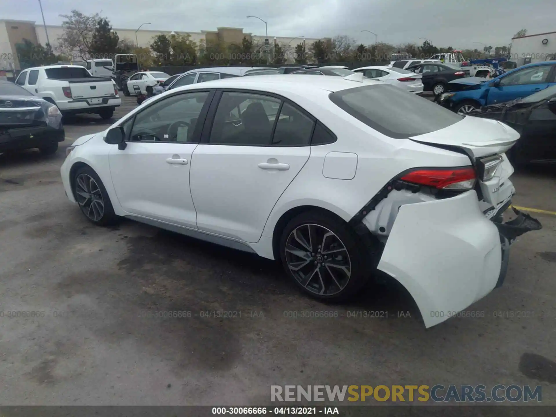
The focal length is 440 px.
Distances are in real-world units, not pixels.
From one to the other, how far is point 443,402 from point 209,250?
266 cm

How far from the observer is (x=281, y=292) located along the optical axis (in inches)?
146

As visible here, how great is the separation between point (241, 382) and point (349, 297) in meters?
1.08

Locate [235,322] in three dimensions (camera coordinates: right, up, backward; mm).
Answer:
(-317, -850, -3314)

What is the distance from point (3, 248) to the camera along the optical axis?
4691 mm

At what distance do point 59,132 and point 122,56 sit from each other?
1092 inches

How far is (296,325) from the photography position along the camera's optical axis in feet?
10.6

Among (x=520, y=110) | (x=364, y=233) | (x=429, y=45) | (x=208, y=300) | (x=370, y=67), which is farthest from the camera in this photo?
(x=429, y=45)

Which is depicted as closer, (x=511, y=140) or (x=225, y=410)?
(x=225, y=410)

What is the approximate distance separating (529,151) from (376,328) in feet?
14.9

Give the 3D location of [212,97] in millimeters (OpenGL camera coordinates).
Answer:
(-576, 979, -3906)

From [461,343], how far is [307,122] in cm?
190

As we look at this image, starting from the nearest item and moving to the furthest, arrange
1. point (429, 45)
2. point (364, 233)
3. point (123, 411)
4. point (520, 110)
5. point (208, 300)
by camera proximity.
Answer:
1. point (123, 411)
2. point (364, 233)
3. point (208, 300)
4. point (520, 110)
5. point (429, 45)

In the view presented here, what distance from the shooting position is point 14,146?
8.02m

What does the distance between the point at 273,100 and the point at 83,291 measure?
89.8 inches

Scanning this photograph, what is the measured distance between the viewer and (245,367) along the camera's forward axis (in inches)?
112

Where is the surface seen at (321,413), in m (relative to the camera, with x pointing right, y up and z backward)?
(0.25, -1.16, -2.50)

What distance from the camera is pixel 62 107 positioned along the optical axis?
40.9ft

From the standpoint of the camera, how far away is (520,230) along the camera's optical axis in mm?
3281

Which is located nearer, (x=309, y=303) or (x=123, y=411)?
(x=123, y=411)

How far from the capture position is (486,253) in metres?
2.76

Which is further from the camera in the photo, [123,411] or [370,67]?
[370,67]

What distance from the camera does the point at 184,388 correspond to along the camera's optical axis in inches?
105
